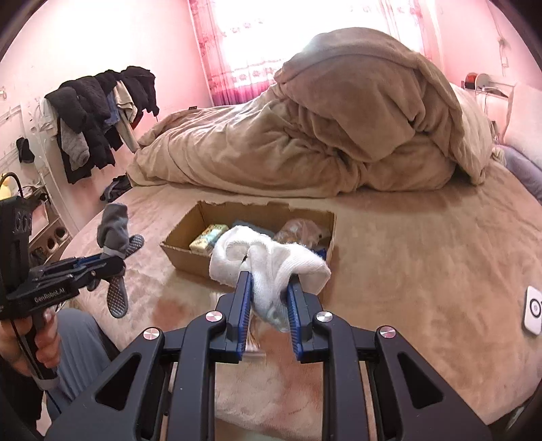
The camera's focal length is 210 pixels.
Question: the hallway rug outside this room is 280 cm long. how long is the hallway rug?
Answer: 280 cm

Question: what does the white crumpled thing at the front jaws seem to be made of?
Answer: soft fabric

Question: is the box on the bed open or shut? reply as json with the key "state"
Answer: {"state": "open"}

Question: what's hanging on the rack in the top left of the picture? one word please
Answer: clothes

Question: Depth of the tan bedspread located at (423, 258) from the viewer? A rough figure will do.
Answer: 266 mm

